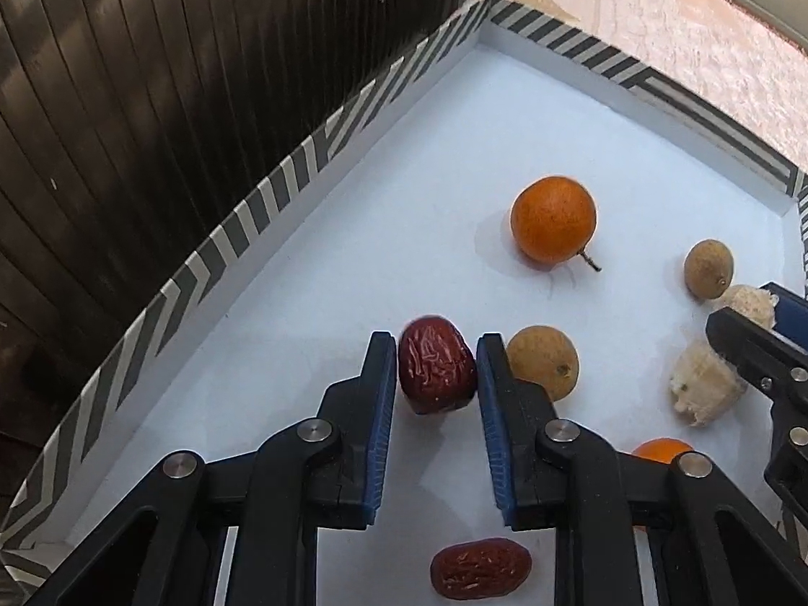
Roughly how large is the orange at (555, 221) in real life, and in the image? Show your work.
Physical span ~ 3.0 cm
Endpoints: (539, 180), (569, 258)
Span in pixels = sqrt((569 - 539)**2 + (258 - 180)**2) = 84 px
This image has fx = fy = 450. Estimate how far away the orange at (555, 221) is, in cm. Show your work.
Depth = focal length * physical span / span in pixels = 450 * 3.0 / 84 = 16.1 cm
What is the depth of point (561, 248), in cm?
15.2
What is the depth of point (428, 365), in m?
0.114
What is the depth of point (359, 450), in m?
0.077
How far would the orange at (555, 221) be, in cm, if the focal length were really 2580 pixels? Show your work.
Depth = focal length * physical span / span in pixels = 2580 * 3.0 / 84 = 92.1 cm
